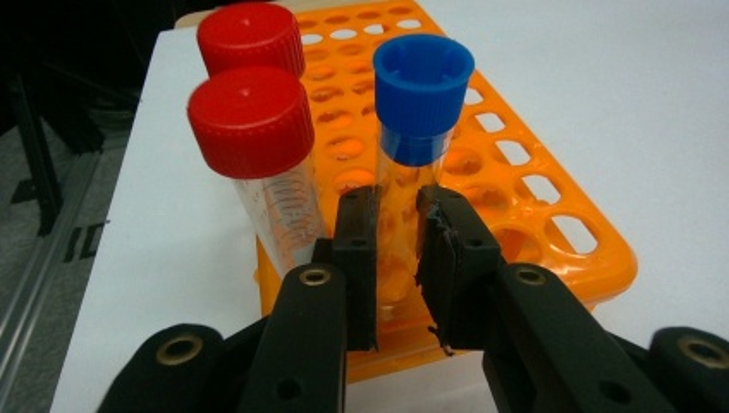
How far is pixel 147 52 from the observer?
1.23m

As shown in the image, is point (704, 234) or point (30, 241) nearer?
point (704, 234)

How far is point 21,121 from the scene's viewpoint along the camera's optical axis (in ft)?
3.39

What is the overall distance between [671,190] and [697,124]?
0.07m

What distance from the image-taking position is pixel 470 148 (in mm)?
163

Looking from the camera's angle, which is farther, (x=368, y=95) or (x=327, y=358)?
(x=368, y=95)

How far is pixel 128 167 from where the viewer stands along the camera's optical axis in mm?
240

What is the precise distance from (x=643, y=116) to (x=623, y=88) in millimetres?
33

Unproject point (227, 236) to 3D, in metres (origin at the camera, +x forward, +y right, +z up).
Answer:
(0.199, -0.073, -0.016)

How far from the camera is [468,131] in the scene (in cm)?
17.0

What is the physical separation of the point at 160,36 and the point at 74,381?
1.080 feet

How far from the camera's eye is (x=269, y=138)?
0.200 feet

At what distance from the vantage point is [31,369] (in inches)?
31.40

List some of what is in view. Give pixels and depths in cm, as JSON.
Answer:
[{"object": "blue screw cap", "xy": [413, 155], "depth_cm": 6.2}]

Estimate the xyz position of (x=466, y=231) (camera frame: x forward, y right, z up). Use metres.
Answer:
(0.079, 0.022, -0.005)

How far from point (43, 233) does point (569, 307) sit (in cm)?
135.7

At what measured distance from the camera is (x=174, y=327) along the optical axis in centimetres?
6.3

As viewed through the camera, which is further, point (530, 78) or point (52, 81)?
point (52, 81)
